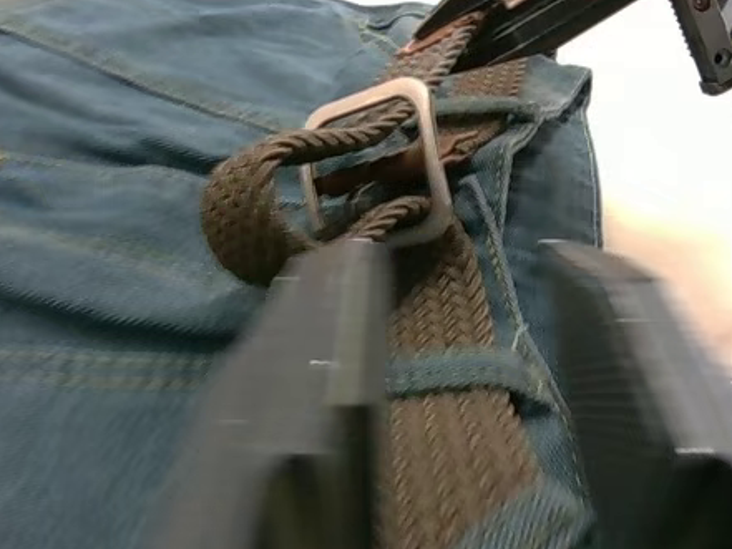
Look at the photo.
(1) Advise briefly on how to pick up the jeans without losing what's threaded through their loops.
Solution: Grip the waistband and belt together.
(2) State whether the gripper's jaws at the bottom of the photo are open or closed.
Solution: The gripper's jaws are open.
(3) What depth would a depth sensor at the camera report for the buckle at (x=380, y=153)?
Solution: Approx. 19.8 cm.
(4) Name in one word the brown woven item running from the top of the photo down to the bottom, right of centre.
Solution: Belt
